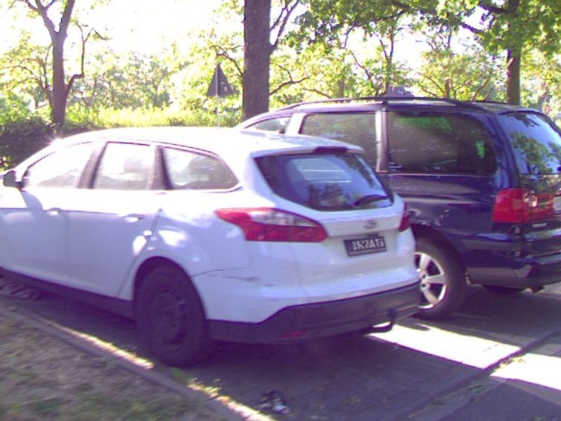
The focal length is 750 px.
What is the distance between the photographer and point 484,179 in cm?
624

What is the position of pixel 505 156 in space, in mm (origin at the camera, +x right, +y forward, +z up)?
(1653, 6150, 413)

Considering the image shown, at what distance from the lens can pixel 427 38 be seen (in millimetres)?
35468

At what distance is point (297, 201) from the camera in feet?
14.9

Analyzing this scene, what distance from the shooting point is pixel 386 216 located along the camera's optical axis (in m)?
5.01

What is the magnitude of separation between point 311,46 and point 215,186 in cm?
2260

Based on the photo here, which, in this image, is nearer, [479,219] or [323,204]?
[323,204]

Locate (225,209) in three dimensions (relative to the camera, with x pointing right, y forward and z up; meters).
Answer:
(-0.34, 4.61, 0.00)

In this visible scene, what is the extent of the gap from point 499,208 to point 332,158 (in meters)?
1.83

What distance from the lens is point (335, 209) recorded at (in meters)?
4.66

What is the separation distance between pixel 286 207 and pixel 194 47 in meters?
20.1

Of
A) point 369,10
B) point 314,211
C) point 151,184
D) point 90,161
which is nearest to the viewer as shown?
point 314,211

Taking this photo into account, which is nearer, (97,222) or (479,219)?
(97,222)

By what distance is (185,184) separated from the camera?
492 centimetres

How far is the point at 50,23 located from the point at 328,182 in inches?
644

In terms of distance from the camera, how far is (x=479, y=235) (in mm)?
6266

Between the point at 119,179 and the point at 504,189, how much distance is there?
9.61 ft

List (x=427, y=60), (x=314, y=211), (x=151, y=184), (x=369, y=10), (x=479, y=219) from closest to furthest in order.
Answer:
1. (x=314, y=211)
2. (x=151, y=184)
3. (x=479, y=219)
4. (x=369, y=10)
5. (x=427, y=60)

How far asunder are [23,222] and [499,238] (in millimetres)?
3710

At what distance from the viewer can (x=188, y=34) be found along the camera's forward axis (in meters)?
25.2

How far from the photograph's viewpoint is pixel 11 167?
6.02 m

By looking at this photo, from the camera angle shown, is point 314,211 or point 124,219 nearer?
point 314,211

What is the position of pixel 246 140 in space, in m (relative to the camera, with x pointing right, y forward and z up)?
(-0.21, 4.79, 0.42)
